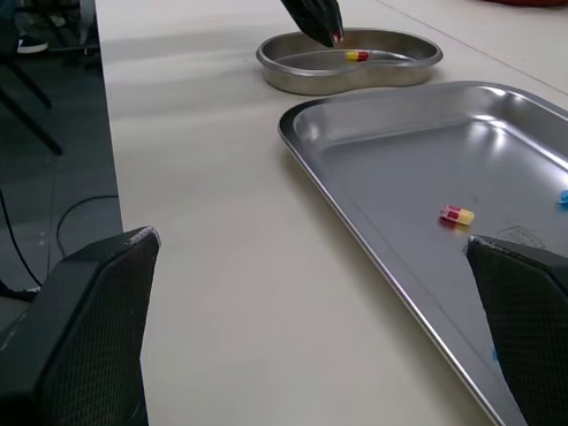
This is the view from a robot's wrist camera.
Would you say the surface at (391, 71) or the surface at (341, 314) is farther from the camera? Return JSON.
Answer:
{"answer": "surface at (391, 71)"}
How far apart are the surface at (55, 326) and the surface at (386, 65) in real space, point to point? In mm, please. Return JSON.
Answer:
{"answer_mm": 374}
i need the depth for the surface at (152, 250)
In mm, please. Return JSON.
Answer:
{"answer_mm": 98}
Give me the depth of the surface at (55, 326). In mm, please. Return JSON.
Answer:
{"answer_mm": 60}
Please tell me the depth of the surface at (386, 65) as seen from the camera. In mm, please. Return JSON.
Answer:
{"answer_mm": 385}
